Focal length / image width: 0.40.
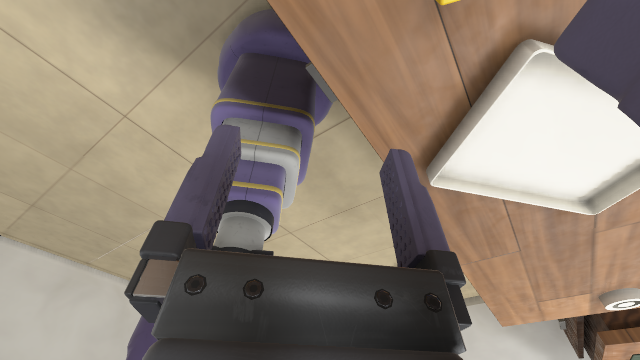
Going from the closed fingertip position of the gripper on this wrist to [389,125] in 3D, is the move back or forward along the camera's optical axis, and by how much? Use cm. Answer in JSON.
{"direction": "forward", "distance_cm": 22.5}

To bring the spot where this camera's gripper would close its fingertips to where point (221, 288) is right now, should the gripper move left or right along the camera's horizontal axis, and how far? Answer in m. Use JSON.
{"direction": "left", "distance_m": 0.020}

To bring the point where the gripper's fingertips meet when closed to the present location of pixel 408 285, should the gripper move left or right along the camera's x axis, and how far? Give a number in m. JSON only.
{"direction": "right", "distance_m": 0.025}

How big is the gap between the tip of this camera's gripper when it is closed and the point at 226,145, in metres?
0.041

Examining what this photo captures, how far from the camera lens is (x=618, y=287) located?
71.9 cm

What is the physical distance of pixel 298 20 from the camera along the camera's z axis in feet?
0.875

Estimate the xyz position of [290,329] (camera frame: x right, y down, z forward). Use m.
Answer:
(-0.006, 0.032, 0.058)

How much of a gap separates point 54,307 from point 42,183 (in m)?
1.203

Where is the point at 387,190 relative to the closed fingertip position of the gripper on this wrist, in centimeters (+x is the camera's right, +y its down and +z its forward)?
(3.3, 1.9, -0.7)

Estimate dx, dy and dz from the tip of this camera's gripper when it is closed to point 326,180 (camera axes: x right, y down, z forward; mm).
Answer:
(40, 17, 1428)

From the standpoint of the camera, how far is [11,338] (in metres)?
1.903

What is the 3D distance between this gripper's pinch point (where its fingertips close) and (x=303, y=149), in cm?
59.6

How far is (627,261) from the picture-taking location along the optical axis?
0.615m

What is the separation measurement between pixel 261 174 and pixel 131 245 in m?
2.130

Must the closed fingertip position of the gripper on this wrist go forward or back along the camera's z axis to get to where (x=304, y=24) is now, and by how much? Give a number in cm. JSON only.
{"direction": "forward", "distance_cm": 14.0}

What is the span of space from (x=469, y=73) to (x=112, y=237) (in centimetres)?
252.6

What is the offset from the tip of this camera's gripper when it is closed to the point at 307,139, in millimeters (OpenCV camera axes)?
(-30, -90, 566)

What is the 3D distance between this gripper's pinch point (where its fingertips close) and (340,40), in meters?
0.200

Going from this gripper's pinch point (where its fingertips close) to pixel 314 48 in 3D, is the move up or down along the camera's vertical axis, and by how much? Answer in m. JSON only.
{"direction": "up", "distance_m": 0.125}

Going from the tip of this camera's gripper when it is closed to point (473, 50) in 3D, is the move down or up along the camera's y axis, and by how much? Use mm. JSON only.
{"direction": "up", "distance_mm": 122}
